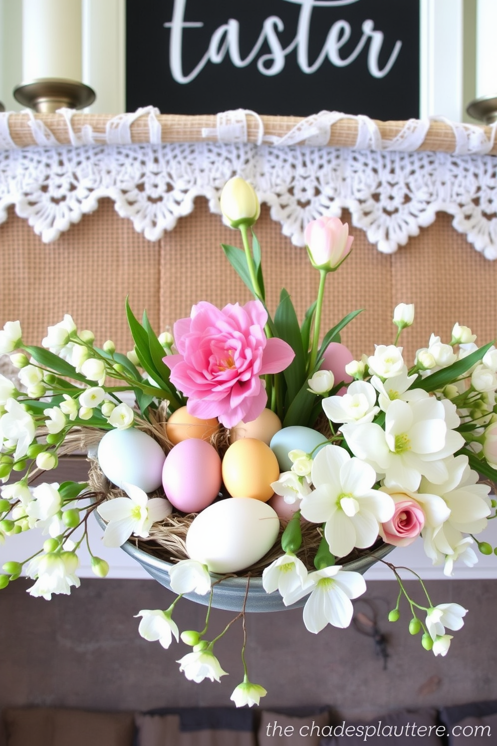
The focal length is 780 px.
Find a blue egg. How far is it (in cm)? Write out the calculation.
Position in the image: (295, 441)
Edge pixels: (272, 450), (325, 435)
Size in the image = sqrt((325 - 272)^2 + (450 - 435)^2) = 55 px
Physical size ≈ 4.1 cm
Distance from the camera = focal length * physical size / size in the image = 780 * 4.1 / 55 = 58.1 cm
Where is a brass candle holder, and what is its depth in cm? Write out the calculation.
Position in the image: (53, 95)
Edge pixels: (13, 95), (95, 96)
Size in the image = sqrt((95 - 13)^2 + (96 - 95)^2) = 82 px
Physical size ≈ 10.8 cm
Distance from the camera = focal length * physical size / size in the image = 780 * 10.8 / 82 = 102.7 cm
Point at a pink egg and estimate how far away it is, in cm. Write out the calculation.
Position in the image: (191, 475)
Edge pixels: (187, 512), (195, 438)
Size in the image = sqrt((195 - 187)^2 + (512 - 438)^2) = 74 px
Physical size ≈ 5.5 cm
Distance from the camera = focal length * physical size / size in the image = 780 * 5.5 / 74 = 58.0 cm
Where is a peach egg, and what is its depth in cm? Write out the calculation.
Position in the image: (189, 426)
Edge pixels: (165, 425), (218, 427)
Size in the image = sqrt((218 - 165)^2 + (427 - 425)^2) = 53 px
Physical size ≈ 4.1 cm
Distance from the camera = focal length * physical size / size in the image = 780 * 4.1 / 53 = 60.3 cm
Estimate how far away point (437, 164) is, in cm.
99.4
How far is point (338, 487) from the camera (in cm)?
51.5
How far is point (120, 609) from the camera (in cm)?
112.0
